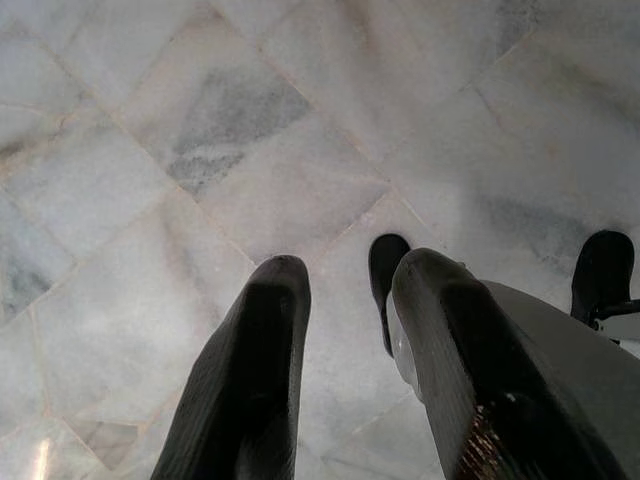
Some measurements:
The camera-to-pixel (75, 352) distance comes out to 28 inches.
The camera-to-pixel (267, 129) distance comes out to 26 inches.
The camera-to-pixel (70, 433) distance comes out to 29 inches.
